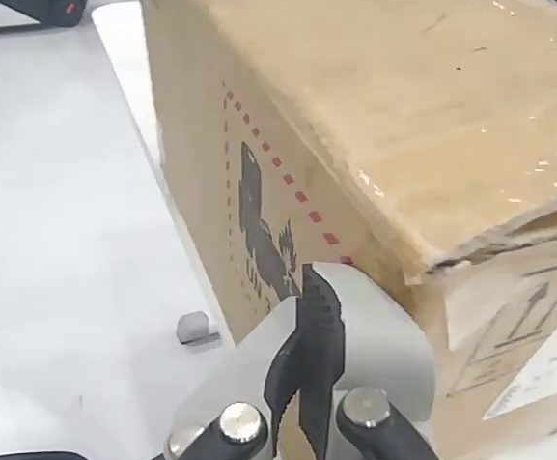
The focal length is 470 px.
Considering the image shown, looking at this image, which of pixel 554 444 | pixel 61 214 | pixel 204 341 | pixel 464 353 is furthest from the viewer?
pixel 61 214

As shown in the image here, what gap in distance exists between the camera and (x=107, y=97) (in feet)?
6.149

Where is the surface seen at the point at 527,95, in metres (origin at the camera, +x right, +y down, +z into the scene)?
(0.065, -0.036, 0.124)

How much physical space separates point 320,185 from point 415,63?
4.7 cm

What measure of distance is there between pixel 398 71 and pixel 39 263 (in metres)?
1.271

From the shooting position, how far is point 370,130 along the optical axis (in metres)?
0.120

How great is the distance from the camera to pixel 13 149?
1.549 m

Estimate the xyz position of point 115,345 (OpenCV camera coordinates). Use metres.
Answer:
(-0.383, 0.267, 1.056)

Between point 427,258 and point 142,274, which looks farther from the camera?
point 142,274

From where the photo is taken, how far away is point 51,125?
5.497 ft

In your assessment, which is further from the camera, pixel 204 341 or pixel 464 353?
pixel 204 341

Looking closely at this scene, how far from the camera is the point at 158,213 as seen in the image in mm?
1418

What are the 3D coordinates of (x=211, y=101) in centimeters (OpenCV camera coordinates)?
(-2.8, -5.0, 19.9)

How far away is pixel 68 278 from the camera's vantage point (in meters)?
1.190

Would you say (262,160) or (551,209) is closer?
(551,209)

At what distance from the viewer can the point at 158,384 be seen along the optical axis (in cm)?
99.8

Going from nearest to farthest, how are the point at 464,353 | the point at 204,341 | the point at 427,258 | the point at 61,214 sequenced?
the point at 427,258, the point at 464,353, the point at 204,341, the point at 61,214

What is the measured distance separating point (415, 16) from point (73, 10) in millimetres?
2419

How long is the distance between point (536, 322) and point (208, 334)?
1032 mm

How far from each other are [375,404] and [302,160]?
75 millimetres

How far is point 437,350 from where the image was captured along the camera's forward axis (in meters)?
0.116

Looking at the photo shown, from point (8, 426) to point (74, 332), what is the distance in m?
0.602

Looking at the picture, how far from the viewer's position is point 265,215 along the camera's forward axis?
0.172 meters
